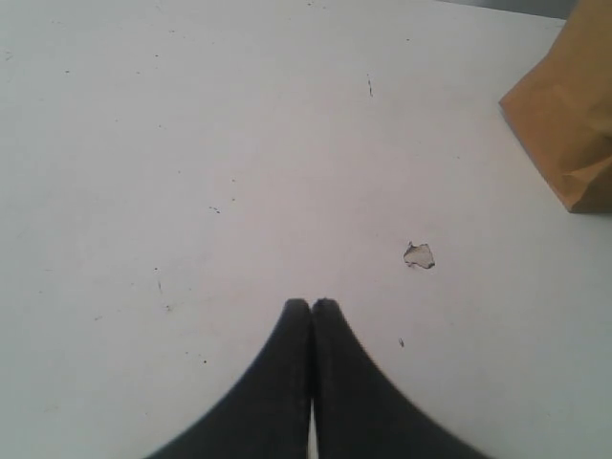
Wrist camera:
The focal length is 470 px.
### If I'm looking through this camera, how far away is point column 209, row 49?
About 48 centimetres from the camera.

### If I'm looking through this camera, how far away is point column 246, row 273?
About 29 centimetres from the camera.

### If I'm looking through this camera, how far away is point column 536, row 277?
About 32 centimetres from the camera.

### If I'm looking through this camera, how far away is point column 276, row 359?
About 9 centimetres from the camera.

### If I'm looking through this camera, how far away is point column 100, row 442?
About 21 centimetres from the camera.

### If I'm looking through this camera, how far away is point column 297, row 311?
About 11 centimetres from the camera.

